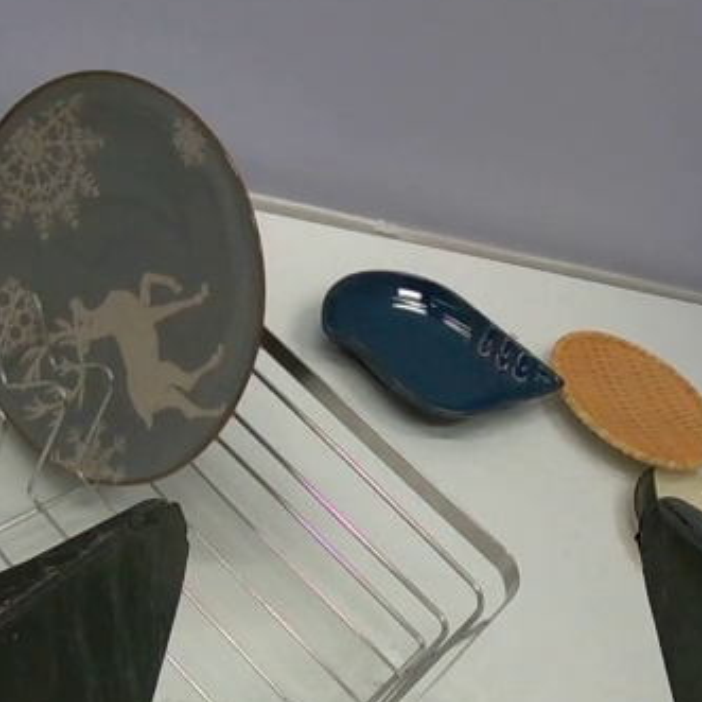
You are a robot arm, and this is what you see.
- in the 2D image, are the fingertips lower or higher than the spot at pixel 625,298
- The fingertips are lower in the 2D image.
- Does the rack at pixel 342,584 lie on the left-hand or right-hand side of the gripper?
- Left!
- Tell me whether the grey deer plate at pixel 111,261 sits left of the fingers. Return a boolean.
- true
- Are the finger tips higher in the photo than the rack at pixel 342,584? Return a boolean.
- True.
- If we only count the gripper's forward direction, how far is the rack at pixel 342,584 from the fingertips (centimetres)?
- Roughly 15.9 centimetres ahead of the tips.
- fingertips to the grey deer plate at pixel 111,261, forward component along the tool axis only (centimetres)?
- Approximately 26.1 centimetres.
